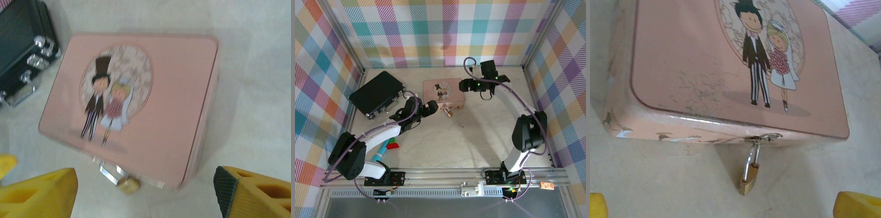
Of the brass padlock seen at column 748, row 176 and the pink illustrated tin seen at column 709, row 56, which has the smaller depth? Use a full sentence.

Comparing the brass padlock seen at column 748, row 176 and the pink illustrated tin seen at column 709, row 56, the smaller distance from the camera belongs to the pink illustrated tin.

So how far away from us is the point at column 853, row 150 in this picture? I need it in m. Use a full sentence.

The range from the camera to the point at column 853, row 150 is 0.450 meters.

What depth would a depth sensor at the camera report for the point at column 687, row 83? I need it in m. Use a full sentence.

The distance between the lens and the point at column 687, row 83 is 0.143 meters.

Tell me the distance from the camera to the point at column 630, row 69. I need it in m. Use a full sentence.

The distance from the camera to the point at column 630, row 69 comes out to 0.122 meters.

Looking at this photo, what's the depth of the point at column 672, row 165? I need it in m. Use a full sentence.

The camera sees the point at column 672, row 165 at a depth of 0.209 meters.

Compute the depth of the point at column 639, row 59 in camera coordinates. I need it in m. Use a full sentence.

The point at column 639, row 59 sits 0.125 meters from the camera.

